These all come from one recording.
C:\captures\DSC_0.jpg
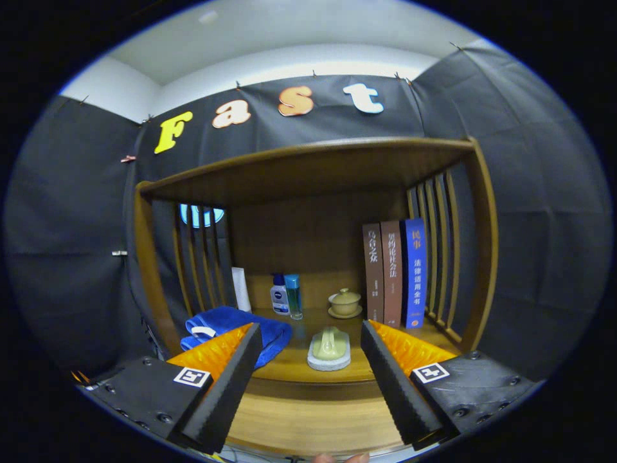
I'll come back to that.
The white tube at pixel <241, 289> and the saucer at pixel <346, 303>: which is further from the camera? white tube
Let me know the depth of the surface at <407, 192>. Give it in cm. 53.5
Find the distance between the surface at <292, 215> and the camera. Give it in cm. 61.2
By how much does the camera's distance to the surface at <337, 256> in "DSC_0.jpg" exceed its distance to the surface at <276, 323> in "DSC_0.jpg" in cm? 21.0
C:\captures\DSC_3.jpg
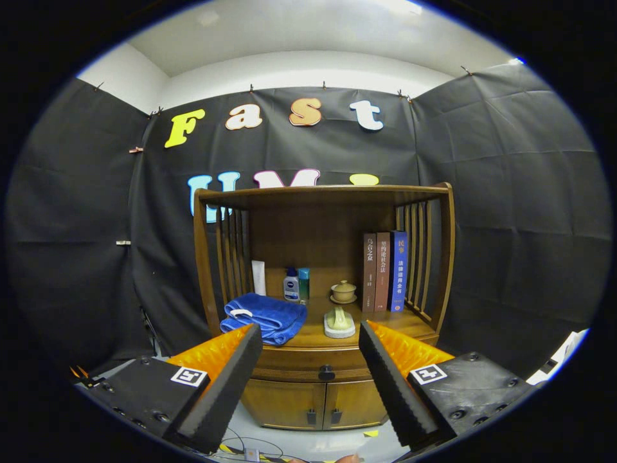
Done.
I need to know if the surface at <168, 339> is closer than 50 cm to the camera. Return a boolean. false
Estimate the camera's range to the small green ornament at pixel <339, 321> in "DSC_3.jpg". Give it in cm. 45.1
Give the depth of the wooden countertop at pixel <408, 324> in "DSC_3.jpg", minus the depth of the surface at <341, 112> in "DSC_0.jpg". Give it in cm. -56.6
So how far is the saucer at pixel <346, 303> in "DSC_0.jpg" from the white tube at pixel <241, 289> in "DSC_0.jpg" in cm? 29.6
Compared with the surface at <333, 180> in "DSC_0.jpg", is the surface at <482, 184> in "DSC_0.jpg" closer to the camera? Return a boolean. true
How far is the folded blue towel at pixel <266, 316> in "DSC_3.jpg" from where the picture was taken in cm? 45.4
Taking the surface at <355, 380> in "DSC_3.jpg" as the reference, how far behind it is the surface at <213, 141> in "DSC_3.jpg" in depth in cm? 74.8
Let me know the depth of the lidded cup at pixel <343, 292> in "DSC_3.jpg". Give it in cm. 64.7
